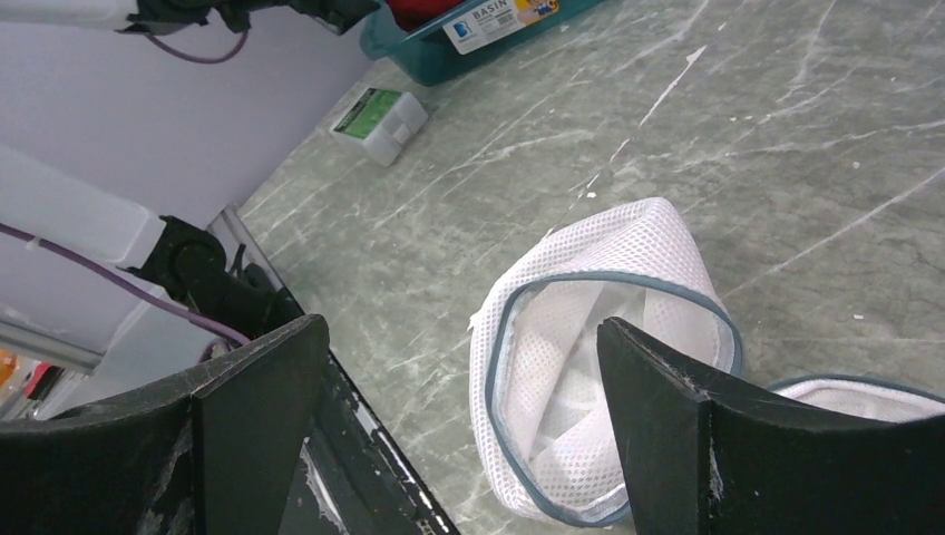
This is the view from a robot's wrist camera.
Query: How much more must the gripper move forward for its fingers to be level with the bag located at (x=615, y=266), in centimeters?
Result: 8.6 centimeters.
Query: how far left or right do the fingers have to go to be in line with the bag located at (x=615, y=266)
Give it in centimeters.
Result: Right: 7.8 centimeters.
